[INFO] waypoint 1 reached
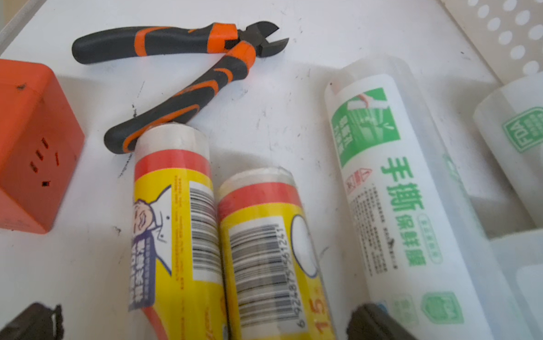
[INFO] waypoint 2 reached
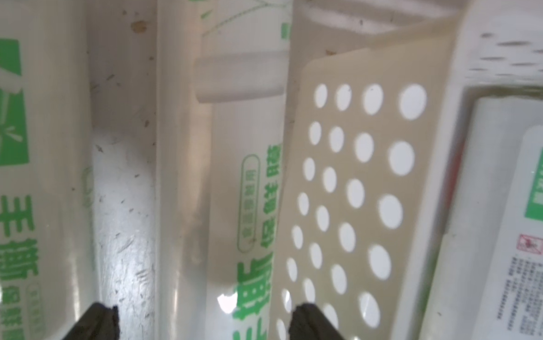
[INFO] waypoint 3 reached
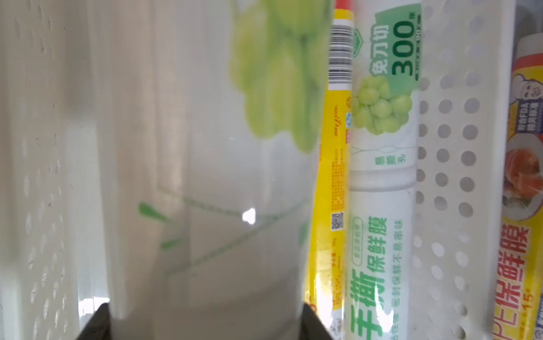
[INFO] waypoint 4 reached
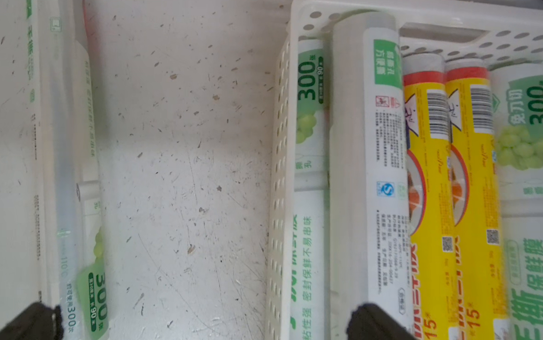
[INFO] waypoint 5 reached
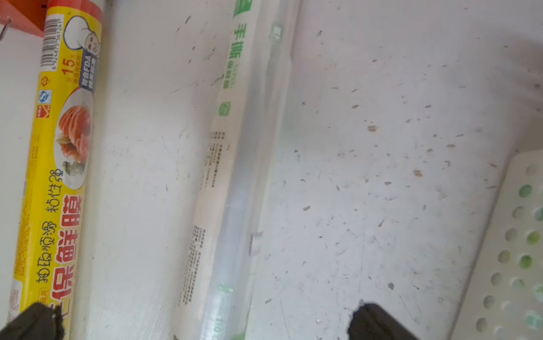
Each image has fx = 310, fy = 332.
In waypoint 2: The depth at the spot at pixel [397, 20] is 6.6 inches.
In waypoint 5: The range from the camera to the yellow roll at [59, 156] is 7.2 inches.
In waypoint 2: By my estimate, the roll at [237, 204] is 4.0 inches from the camera.
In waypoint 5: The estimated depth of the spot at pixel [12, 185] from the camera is 8.3 inches.
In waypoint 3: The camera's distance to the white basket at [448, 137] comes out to 8.9 inches.
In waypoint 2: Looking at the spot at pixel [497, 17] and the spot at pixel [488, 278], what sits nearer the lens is the spot at pixel [497, 17].
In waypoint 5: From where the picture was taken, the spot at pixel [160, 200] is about 9.0 inches away.
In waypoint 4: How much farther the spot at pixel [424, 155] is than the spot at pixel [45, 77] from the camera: 3.1 inches.
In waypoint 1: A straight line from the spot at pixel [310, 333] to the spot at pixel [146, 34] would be 7.6 inches long.
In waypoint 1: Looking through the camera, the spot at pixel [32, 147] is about 4.7 inches away.
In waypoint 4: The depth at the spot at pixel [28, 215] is 9.2 inches.
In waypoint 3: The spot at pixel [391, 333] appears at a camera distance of 9.3 inches.
